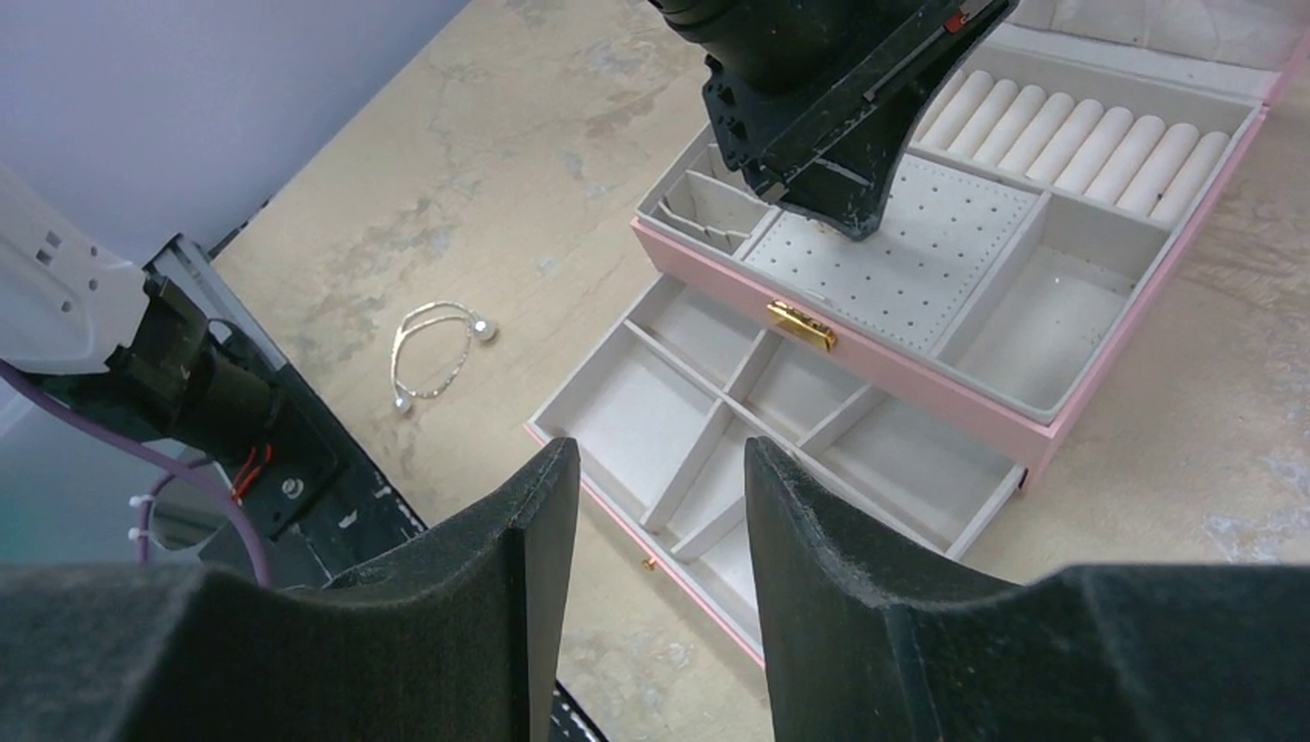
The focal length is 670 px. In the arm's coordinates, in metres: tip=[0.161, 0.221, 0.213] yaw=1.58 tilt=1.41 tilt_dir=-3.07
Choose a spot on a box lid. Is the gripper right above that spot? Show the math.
Box lid: pixel (1211, 45)
Where the gripper would land: (807, 610)
Error right in the picture ≈ 0.207 m
Error up in the picture ≈ 0.204 m
Picture right, in the arm's axes = (cos(yaw), sin(yaw)) = (cos(1.58), sin(1.58)) = (-0.009, 1.000)
Picture up, in the arm's axes = (-sin(yaw), cos(yaw)) = (-1.000, -0.009)
Move = error right × picture right + error up × picture up = 0.207 × (-0.009, 1.000) + 0.204 × (-1.000, -0.009) = (-0.206, 0.205) m
New position = tip + move = (0.161, 0.221) + (-0.206, 0.205) = (-0.045, 0.426) m
Distance to move = √((-0.206)² + 0.205²) = 0.291 m
Lined up (within 0.02 m)? 0.291 ≥ 0.02, so no
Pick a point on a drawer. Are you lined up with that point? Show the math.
Drawer: pixel (694, 382)
Where the gripper would land: (807, 610)
Error right in the picture ≈ -0.048 m
Error up in the picture ≈ 0.121 m
Picture right, in the arm's axes = (cos(yaw), sin(yaw)) = (cos(1.58), sin(1.58)) = (-0.009, 1.000)
Picture up, in the arm's axes = (-sin(yaw), cos(yaw)) = (-1.000, -0.009)
Move = error right × picture right + error up × picture up = -0.048 × (-0.009, 1.000) + 0.121 × (-1.000, -0.009) = (-0.121, -0.049) m
New position = tip + move = (0.161, 0.221) + (-0.121, -0.049) = (0.040, 0.172) m
Distance to move = √((-0.121)² + (-0.049)²) = 0.131 m
Lined up (within 0.02 m)? 0.131 ≥ 0.02, so no
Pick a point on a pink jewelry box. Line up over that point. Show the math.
Pink jewelry box: pixel (961, 320)
Where the gripper would land: (807, 610)
Error right in the picture ≈ 0.086 m
Error up in the picture ≈ 0.097 m
Picture right, in the arm's axes = (cos(yaw), sin(yaw)) = (cos(1.58), sin(1.58)) = (-0.009, 1.000)
Picture up, in the arm's axes = (-sin(yaw), cos(yaw)) = (-1.000, -0.009)
Move = error right × picture right + error up × picture up = 0.086 × (-0.009, 1.000) + 0.097 × (-1.000, -0.009) = (-0.098, 0.085) m
New position = tip + move = (0.161, 0.221) + (-0.098, 0.085) = (0.063, 0.306) m
Distance to move = √((-0.098)² + 0.085²) = 0.130 m
Lined up to begin with (within 0.02 m)? 0.130 ≥ 0.02, so no
